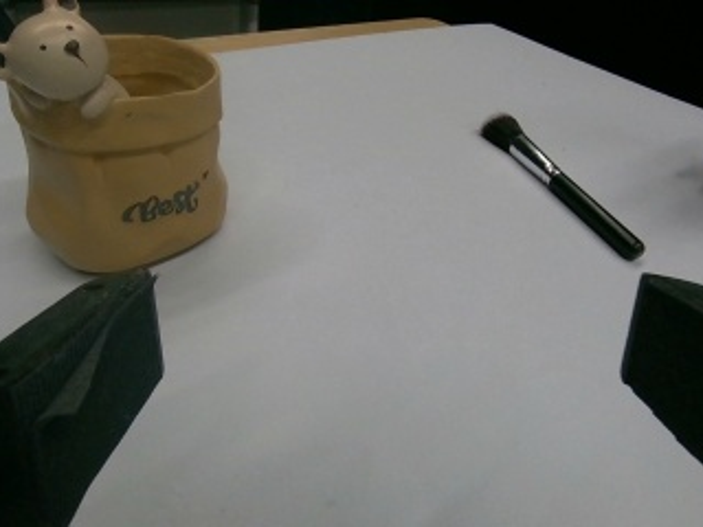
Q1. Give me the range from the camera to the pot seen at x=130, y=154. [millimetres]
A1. 173 mm

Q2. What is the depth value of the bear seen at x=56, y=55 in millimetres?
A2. 139 mm

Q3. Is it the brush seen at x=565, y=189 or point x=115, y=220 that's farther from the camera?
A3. the brush seen at x=565, y=189

